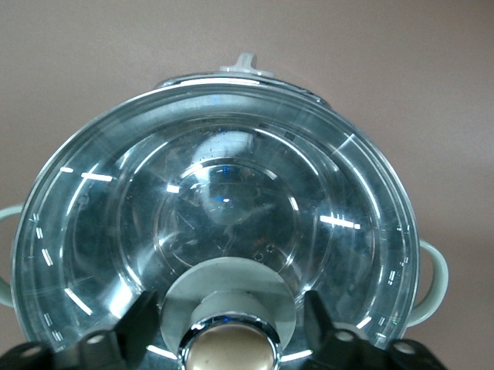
(1) How far to go forward till I'm level with the lid at pixel (211, 166)?
Solution: 3 cm
(2) Is the lid at pixel (211, 166) to the gripper's left or to its right?
Solution: Left
(3) In the camera's picture, would you move the gripper up or down to point at the lid at pixel (211, 166)?
Solution: Up
